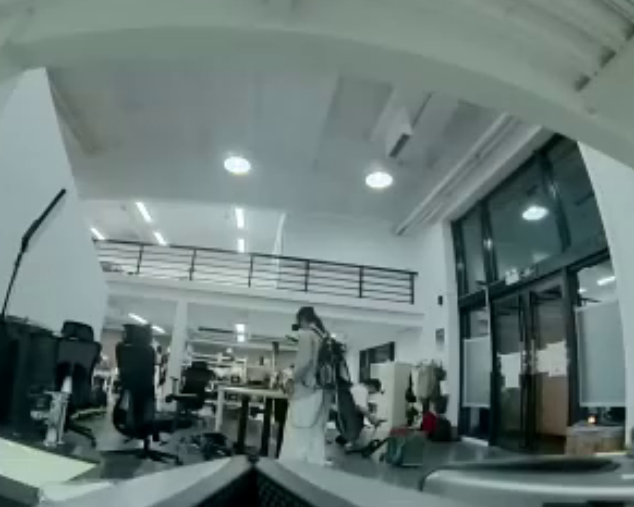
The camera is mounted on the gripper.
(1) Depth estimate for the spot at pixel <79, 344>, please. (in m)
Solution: 2.301 metres
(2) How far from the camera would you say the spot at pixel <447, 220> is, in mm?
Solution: 6854 millimetres
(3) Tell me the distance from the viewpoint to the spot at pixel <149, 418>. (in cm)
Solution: 195.0 centimetres
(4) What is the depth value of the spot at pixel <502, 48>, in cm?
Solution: 162.7 centimetres
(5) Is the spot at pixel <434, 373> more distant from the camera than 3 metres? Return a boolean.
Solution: true
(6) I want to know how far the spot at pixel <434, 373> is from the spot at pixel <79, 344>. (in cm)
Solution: 568.7 centimetres
